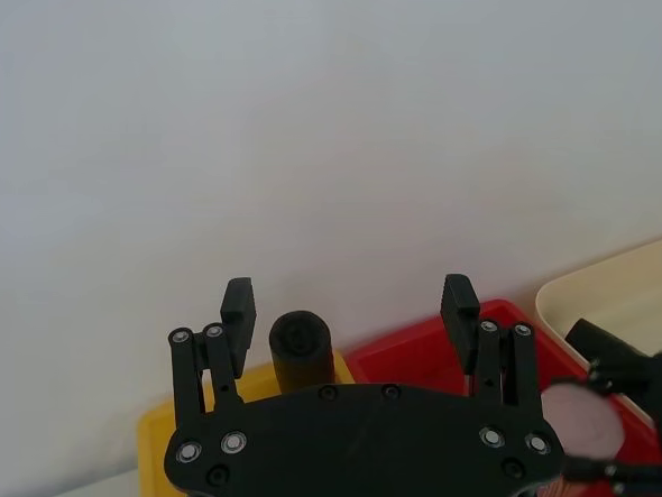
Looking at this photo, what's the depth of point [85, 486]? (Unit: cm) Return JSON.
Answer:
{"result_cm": 42.4}
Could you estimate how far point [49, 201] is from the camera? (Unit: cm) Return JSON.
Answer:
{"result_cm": 27.3}
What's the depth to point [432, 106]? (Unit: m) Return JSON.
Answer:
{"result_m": 0.315}
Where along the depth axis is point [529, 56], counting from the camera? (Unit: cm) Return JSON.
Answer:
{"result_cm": 32.2}
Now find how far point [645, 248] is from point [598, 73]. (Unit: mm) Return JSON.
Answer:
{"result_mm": 246}
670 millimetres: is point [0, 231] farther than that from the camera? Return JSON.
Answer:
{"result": false}
